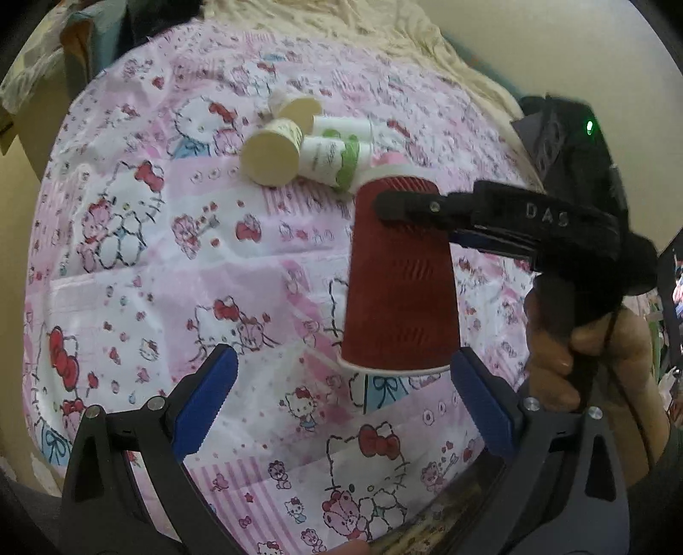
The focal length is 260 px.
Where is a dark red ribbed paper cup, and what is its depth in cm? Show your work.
Pixel: (399, 273)
Opposite edges: (349, 269), (454, 278)
Size in pixels = sqrt((454 - 349)^2 + (278 - 269)^2) = 105 px
Physical size: about 6.5 cm
Depth = focal length * physical size / size in pixels = 260 * 6.5 / 105 = 16.1 cm
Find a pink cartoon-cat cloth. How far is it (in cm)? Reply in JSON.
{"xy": [214, 265], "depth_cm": 22.6}
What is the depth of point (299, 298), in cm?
24.9
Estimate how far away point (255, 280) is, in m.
0.24
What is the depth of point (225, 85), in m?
0.34
